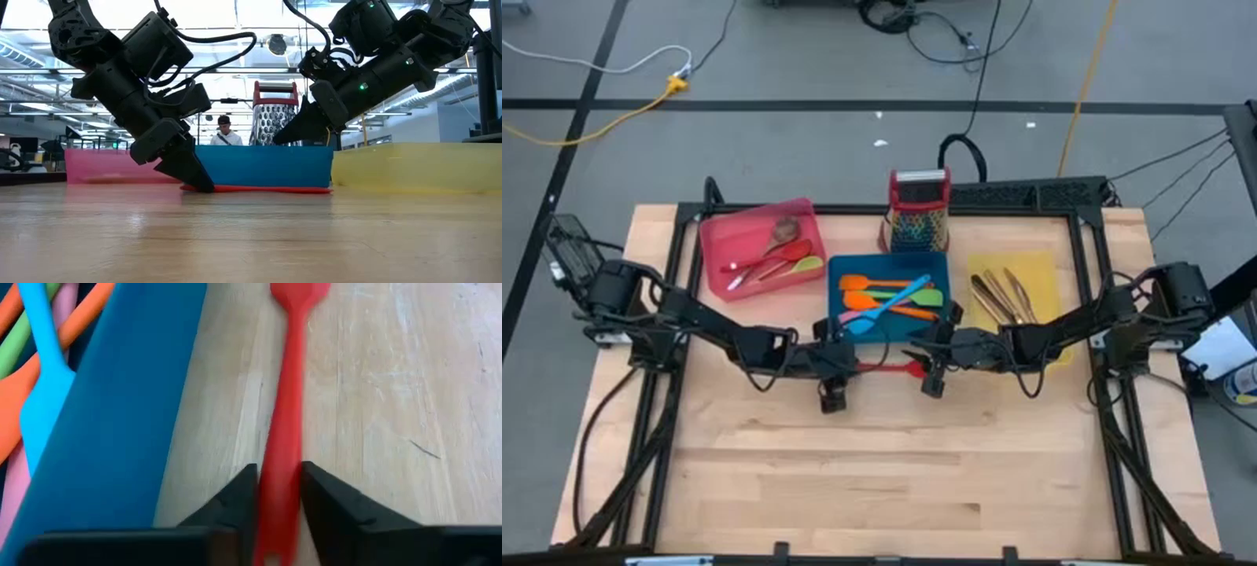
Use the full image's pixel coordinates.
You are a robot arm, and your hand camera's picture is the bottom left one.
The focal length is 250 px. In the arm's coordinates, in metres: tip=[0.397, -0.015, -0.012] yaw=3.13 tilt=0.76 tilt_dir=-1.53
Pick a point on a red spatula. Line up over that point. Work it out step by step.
Red spatula: at (284, 401)
Spot straight below the gripper: (276, 471)
Error right in the image ≈ 0.005 m
Error up in the image ≈ 0.027 m
Image right, in the arm's axes = (cos(yaw), sin(yaw)) = (cos(3.13), sin(3.13)) = (-1.000, 0.012)
Image up, in the arm's axes = (-sin(yaw), cos(yaw)) = (-0.012, -1.000)
Move = error right * image right + error up * image up = 0.005 * (-1.000, 0.012) + 0.027 * (-0.012, -1.000) = (-0.005, -0.027) m
New position = tip + move = (0.397, -0.015) + (-0.005, -0.027) = (0.392, -0.042) m
Distance to move = sqrt((-0.005)^2 + (-0.027)^2) = 0.027 m
Lined up already (within 0.02 m)? 0.027 >= 0.02, so no
